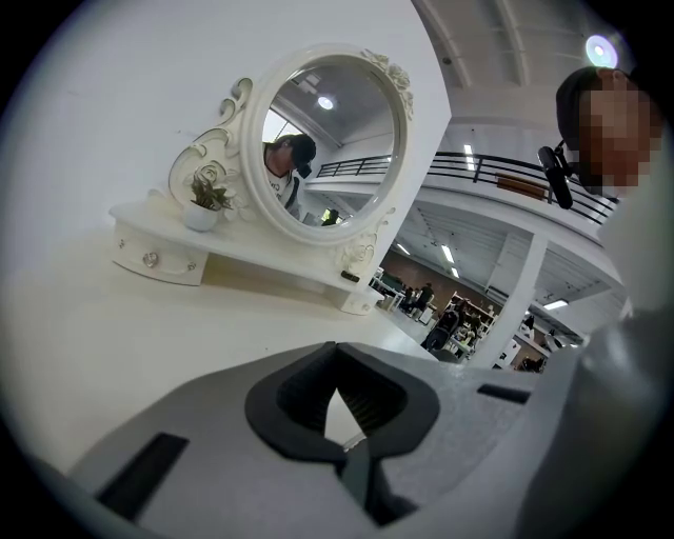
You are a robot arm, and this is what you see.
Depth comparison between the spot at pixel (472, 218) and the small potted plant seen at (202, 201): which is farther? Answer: That's the spot at pixel (472, 218).
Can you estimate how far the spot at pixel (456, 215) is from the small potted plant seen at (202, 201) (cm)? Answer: The distance is about 316.4 cm.
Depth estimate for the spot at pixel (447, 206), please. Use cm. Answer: The depth is 221.3 cm.
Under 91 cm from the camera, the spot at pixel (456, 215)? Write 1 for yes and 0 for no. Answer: 0
